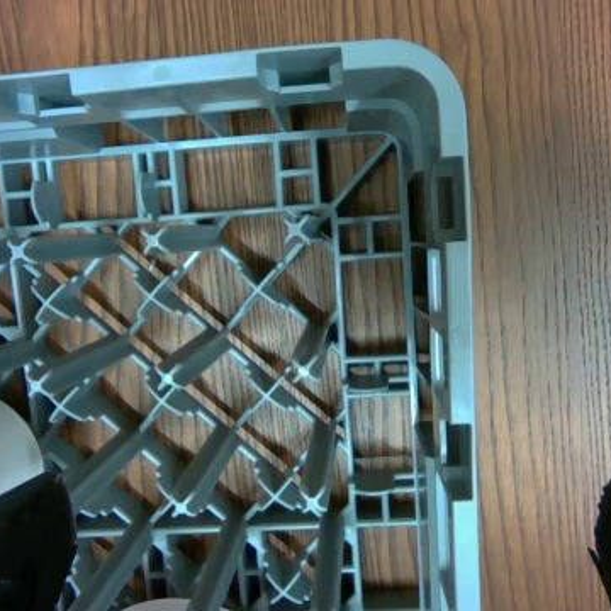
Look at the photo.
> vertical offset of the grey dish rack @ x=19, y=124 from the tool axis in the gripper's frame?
The gripper should go 4.4 cm up.
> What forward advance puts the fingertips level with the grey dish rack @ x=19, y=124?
The grey dish rack @ x=19, y=124 is 16.6 cm ahead.
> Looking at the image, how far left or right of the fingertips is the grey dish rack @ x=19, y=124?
Best guess: 13.2 cm left.
